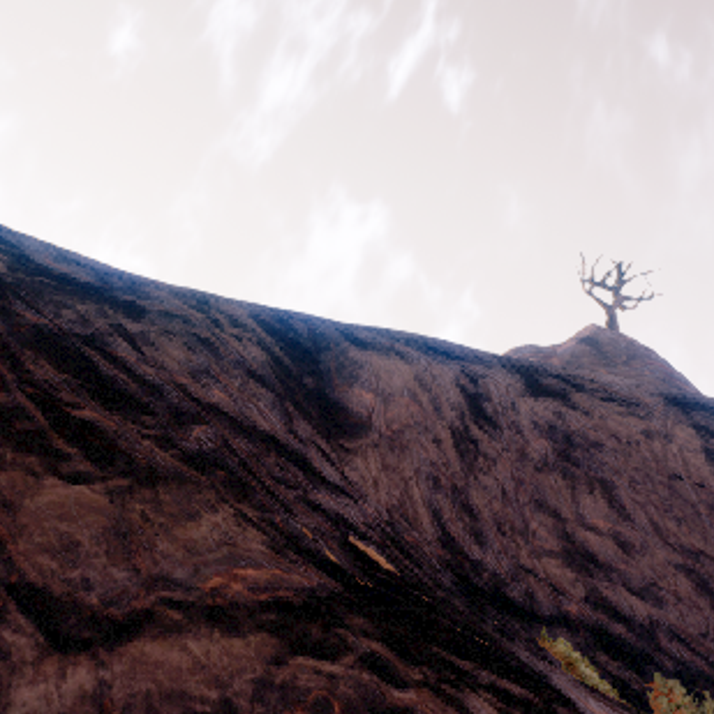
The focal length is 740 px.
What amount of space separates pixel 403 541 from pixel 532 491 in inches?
138

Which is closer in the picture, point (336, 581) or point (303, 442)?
point (336, 581)

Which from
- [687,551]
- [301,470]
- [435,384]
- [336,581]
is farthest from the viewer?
[687,551]

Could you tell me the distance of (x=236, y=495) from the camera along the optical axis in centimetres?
418

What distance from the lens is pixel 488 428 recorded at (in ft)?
30.6

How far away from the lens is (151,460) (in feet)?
12.6

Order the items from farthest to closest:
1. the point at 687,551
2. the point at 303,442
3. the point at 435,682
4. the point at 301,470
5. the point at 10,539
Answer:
the point at 687,551 > the point at 303,442 > the point at 301,470 > the point at 435,682 > the point at 10,539

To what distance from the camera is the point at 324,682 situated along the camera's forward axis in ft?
9.61

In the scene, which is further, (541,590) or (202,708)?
(541,590)

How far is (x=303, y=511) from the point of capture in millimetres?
4720

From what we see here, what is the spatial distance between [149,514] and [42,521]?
59 cm

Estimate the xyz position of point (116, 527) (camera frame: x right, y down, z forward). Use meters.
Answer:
(-1.06, 0.75, 3.12)

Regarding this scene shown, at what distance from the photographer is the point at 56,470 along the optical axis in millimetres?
3210

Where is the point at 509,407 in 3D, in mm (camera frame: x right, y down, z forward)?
(1964, 695, 10072)

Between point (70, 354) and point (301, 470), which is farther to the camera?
point (301, 470)

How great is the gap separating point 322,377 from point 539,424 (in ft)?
13.4

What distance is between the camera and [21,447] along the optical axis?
3182mm

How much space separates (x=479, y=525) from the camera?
8.01 meters

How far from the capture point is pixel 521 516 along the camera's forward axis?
28.6 feet

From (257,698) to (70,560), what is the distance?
0.89 m

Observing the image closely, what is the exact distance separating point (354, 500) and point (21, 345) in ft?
9.47

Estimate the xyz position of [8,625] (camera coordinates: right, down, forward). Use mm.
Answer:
(-1179, 908, 2363)

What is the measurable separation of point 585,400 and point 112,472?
372 inches
